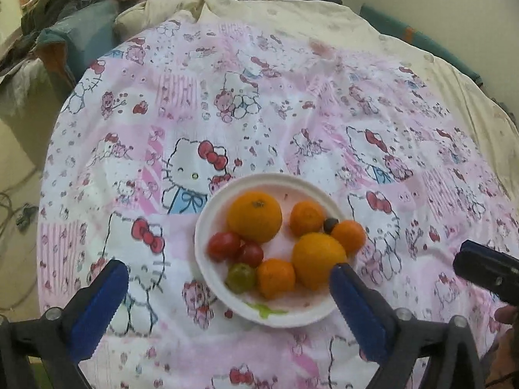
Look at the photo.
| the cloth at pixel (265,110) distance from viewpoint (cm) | 40.6 |
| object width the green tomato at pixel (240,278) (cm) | 3.1 |
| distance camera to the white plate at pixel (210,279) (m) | 0.231 |
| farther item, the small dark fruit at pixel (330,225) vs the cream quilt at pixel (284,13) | cream quilt |
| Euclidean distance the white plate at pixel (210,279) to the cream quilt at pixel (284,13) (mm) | 1246 |
